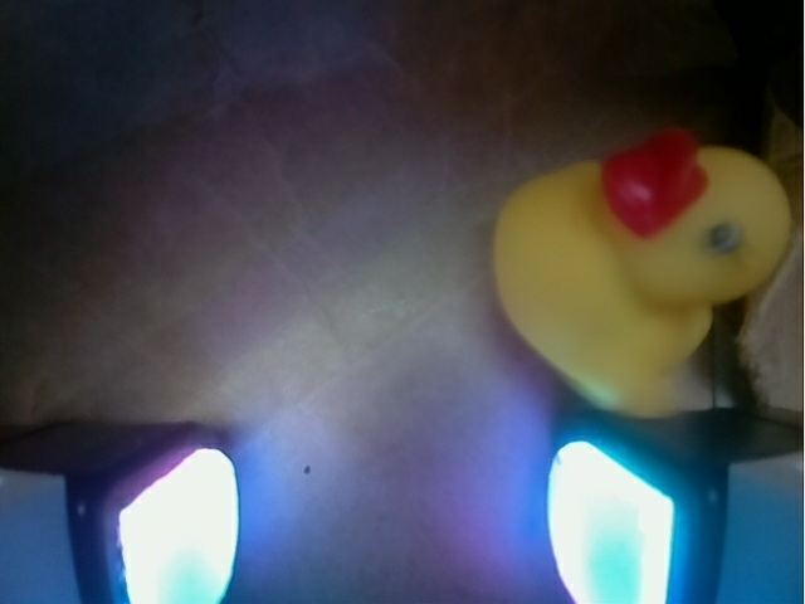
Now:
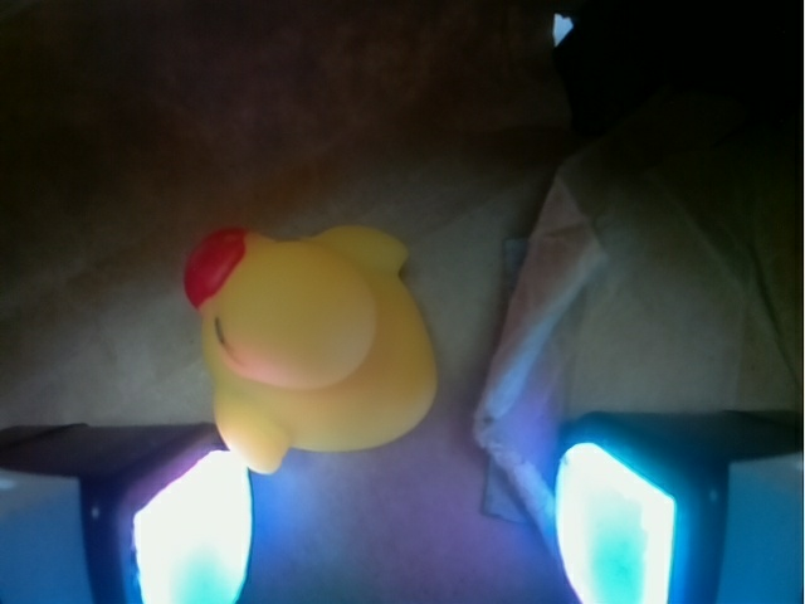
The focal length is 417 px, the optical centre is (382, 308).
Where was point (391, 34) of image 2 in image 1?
out of view
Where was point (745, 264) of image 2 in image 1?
out of view
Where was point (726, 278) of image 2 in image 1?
out of view
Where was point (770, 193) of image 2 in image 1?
out of view
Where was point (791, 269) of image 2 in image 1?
out of view
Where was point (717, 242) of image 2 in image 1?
out of view
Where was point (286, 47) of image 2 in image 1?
out of view
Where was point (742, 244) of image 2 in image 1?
out of view
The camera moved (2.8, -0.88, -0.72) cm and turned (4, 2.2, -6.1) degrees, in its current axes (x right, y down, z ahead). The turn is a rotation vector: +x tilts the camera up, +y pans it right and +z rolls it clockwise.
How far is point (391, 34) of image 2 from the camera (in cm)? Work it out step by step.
Match in image 1: out of view, so can't triangulate
Depth by eye ≈ 6.2 cm
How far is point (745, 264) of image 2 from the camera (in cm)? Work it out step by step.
Match in image 1: out of view, so can't triangulate
Depth by eye ≈ 6.5 cm
